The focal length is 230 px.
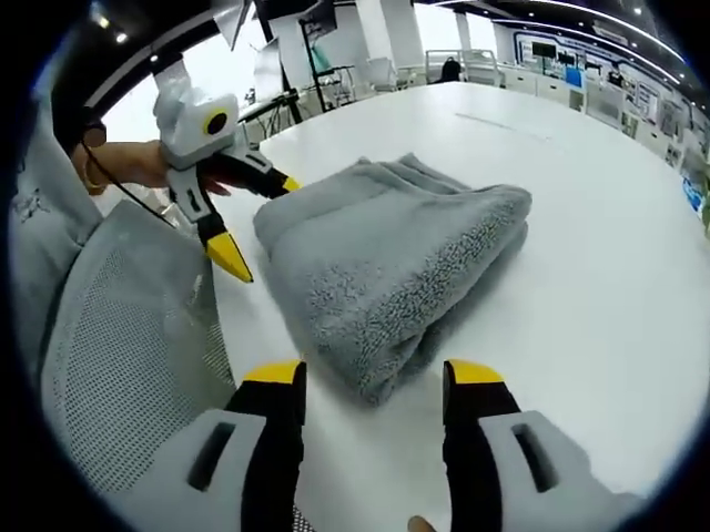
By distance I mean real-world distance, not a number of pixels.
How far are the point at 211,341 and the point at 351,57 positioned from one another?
539.1 cm

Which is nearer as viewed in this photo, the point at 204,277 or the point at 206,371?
the point at 206,371

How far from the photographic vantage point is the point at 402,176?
20.7cm

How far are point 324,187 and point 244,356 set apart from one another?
0.17 meters

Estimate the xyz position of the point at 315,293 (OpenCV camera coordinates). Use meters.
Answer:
(-0.030, 0.021, 0.135)

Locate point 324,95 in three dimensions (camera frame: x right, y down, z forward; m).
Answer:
(-0.438, -1.683, 1.972)

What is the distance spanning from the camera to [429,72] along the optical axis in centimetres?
221.5

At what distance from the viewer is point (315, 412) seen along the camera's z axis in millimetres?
127

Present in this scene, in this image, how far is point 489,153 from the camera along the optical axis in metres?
0.30

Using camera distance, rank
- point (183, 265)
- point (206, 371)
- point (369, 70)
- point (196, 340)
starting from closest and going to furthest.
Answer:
point (206, 371)
point (196, 340)
point (183, 265)
point (369, 70)

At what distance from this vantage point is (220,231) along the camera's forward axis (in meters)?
0.17

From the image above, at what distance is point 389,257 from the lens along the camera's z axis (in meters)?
0.14

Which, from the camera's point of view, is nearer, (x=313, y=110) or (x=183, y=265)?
(x=183, y=265)

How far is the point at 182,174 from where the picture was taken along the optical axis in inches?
6.22

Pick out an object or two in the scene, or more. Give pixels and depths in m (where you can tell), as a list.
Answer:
- white table [599,288]
- grey towel [387,255]: 0.137 m

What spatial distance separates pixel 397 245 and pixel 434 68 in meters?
3.25

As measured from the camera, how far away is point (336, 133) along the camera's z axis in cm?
48.8

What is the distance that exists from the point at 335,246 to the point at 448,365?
10.1 cm
